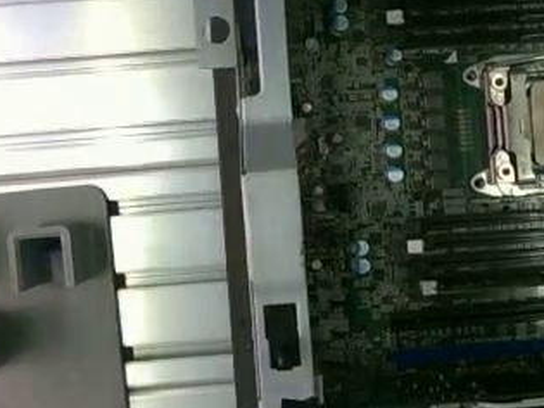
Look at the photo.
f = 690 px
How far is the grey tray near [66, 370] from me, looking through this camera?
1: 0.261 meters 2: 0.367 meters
2
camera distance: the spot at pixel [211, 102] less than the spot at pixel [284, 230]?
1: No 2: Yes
1
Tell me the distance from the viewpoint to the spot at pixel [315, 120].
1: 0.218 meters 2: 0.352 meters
2
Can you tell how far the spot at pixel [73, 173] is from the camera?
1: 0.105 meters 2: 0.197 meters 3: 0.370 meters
3
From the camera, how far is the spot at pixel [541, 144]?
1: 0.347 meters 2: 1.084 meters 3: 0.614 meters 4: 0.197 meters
1
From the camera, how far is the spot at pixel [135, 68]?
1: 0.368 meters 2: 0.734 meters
1
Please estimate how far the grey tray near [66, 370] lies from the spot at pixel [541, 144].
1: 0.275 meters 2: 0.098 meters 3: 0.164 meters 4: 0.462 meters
1
